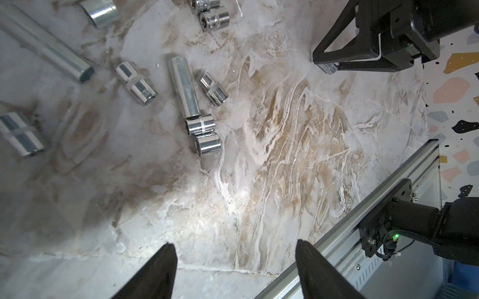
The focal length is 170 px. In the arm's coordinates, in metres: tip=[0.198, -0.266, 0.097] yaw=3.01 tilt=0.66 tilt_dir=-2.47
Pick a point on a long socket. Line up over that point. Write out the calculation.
Long socket: pixel (184, 86)
Spot straight below the gripper: (196, 208)
Offset right in the picture ≈ -0.015 m
Offset up in the picture ≈ 0.106 m
Picture right, in the arm's axes = (cos(yaw), sin(yaw)) = (cos(3.01), sin(3.01)) = (-0.991, 0.131)
Picture up, in the arm's axes = (-sin(yaw), cos(yaw)) = (-0.131, -0.991)
Move = offset right × picture right + offset up × picture up = -0.015 × (-0.991, 0.131) + 0.106 × (-0.131, -0.991) = (0.001, -0.107) m
Target = tip + move = (0.198, -0.266) + (0.001, -0.107) = (0.199, -0.373) m
Length of the move = √(0.001² + (-0.107)²) = 0.107 m
Lined up before moving (within 0.02 m)? 0.107 ≥ 0.02, so no
